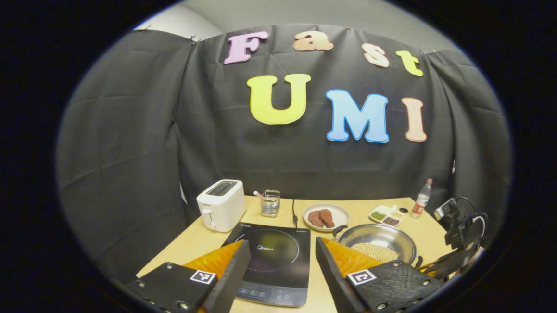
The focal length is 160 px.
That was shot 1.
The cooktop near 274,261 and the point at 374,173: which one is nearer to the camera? Of the two, the cooktop near 274,261 and the point at 374,173, the one nearest the camera is the cooktop near 274,261.
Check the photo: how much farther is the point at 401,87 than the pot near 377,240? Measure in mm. The depth offset of the point at 401,87 relative to the pot near 377,240 is 238 millimeters.
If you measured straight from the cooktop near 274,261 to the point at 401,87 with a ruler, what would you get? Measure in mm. From the cooktop near 274,261 to the point at 401,87 it is 1203 millimeters.
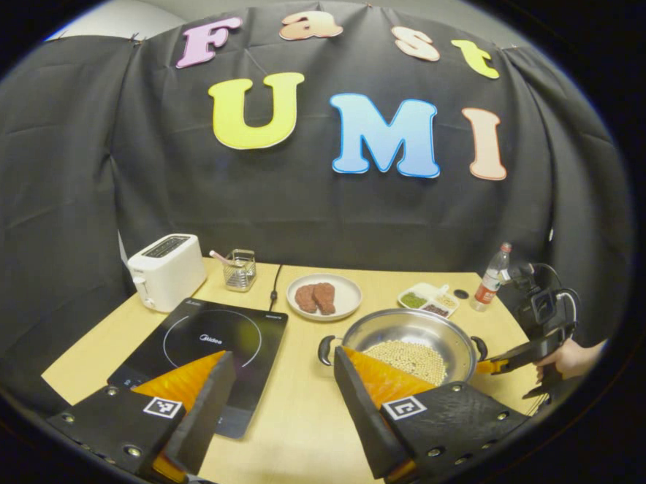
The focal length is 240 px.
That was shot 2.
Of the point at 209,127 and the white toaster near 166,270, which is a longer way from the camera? Between the point at 209,127 and the white toaster near 166,270, the one lying at greater depth is the point at 209,127.
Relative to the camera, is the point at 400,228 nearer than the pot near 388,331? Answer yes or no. no
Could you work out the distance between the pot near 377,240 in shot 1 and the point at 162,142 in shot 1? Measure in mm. The point at 162,142 in shot 1 lies at a distance from the pot near 377,240 in shot 1 of about 1266 millimeters.
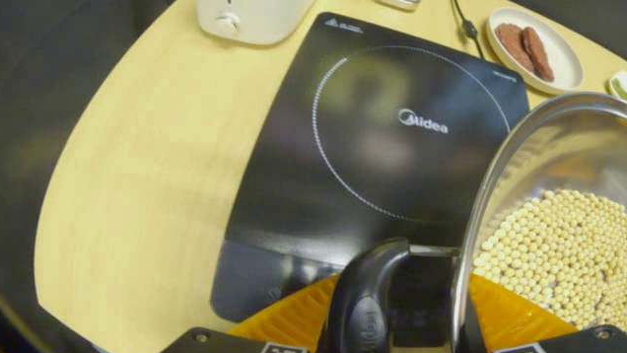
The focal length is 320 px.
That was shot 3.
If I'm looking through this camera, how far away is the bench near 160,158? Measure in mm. The camera is separated from the bench near 160,158 by 226 millimeters.
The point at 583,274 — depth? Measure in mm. The distance between the camera and the point at 583,274 comes out to 156 millimeters.
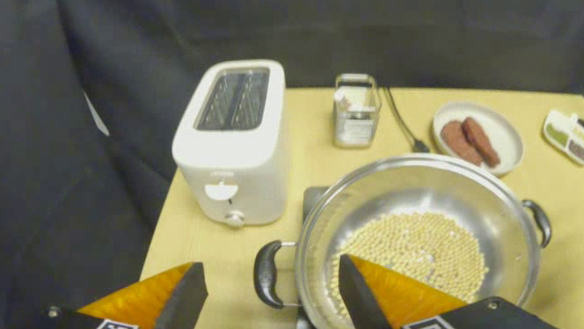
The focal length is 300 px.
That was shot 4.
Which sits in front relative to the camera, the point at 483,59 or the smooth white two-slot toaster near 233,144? Of the point at 483,59 and the smooth white two-slot toaster near 233,144, the one in front from the camera's view is the smooth white two-slot toaster near 233,144.
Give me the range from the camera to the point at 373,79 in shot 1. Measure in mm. The point at 373,79 in shot 1 sits 665 millimeters from the camera.
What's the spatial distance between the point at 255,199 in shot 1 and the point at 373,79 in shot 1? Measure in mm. Between the point at 255,199 in shot 1 and the point at 373,79 in shot 1, the distance is 1097 millimeters.
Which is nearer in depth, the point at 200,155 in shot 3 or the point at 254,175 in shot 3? Depth-wise, of the point at 200,155 in shot 3 and the point at 254,175 in shot 3, the nearer is the point at 254,175 in shot 3.
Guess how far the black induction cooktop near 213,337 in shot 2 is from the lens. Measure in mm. The camera is separated from the black induction cooktop near 213,337 in shot 2 by 435 millimeters.
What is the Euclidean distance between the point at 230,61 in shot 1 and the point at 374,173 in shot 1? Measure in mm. Straight-line distance, the point at 230,61 in shot 1 to the point at 374,173 in shot 1: 1184 millimeters.
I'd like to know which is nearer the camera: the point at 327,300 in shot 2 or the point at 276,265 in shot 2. Between the point at 327,300 in shot 2 and the point at 276,265 in shot 2, the one that comes first in depth is the point at 327,300 in shot 2.
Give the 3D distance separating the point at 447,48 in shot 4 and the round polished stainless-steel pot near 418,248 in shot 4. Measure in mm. A straight line from the point at 447,48 in shot 4 to the round polished stainless-steel pot near 418,248 in shot 4 would be 487 millimeters long.
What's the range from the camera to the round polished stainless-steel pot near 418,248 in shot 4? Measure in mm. Measured from the camera, the round polished stainless-steel pot near 418,248 in shot 4 is 321 millimeters away.
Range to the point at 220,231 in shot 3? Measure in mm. The point at 220,231 in shot 3 lies at roughly 212 millimeters from the camera.
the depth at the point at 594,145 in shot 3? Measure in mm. Looking through the camera, the point at 594,145 in shot 3 is about 160 millimeters away.
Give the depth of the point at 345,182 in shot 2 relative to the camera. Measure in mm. The range from the camera to the point at 345,182 in shot 2 is 751 millimeters.
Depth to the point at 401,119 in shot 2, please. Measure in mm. The point at 401,119 in shot 2 has a depth from the camera of 646 millimeters.
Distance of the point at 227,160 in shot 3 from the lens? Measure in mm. In camera coordinates, the point at 227,160 in shot 3 has a depth of 233 millimeters.
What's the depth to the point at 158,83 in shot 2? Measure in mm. Measured from the camera, the point at 158,83 in shot 2 is 558 millimeters away.
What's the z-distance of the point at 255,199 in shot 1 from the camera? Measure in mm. The image puts the point at 255,199 in shot 1 at a depth of 881 millimeters.
